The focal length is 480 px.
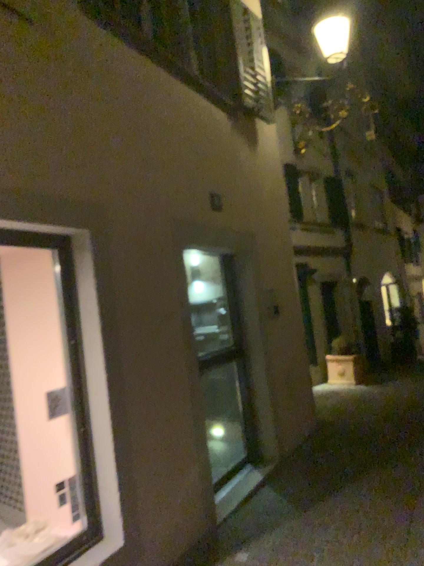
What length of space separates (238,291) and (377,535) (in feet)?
7.85

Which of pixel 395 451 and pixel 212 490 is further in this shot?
pixel 395 451

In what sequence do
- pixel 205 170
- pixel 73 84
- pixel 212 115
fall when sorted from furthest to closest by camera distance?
pixel 212 115
pixel 205 170
pixel 73 84

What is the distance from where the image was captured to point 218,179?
4.30 meters

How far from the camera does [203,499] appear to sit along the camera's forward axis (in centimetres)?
327

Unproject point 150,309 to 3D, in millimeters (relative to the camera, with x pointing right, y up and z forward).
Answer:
(-391, -210, 3074)

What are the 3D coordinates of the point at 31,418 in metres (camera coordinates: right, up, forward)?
(-1.05, -0.82, 2.79)

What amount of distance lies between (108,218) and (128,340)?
0.72 m

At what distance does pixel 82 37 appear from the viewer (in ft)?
9.18

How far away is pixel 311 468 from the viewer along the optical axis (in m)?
4.44

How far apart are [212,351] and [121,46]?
281cm

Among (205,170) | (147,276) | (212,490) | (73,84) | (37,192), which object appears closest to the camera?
(37,192)

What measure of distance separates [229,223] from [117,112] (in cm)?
166

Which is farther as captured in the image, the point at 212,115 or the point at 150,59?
the point at 212,115

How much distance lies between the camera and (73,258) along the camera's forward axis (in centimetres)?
271

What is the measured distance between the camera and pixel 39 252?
279cm

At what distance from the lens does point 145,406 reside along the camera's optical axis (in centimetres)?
288

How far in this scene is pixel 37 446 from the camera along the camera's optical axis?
2783mm

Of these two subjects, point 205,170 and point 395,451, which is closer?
point 205,170

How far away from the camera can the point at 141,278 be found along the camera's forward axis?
119 inches

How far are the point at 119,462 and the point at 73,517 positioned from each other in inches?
16.5

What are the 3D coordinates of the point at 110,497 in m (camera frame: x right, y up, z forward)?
(-0.55, -1.21, 2.62)

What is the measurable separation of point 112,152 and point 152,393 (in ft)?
4.93
